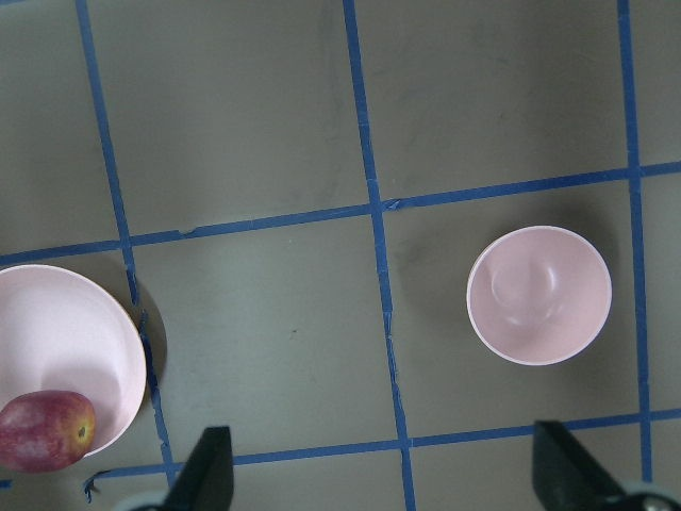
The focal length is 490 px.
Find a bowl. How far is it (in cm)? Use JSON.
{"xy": [540, 286], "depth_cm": 45.5}
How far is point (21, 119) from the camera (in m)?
0.457
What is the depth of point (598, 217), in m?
0.449
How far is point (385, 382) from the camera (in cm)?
48.2
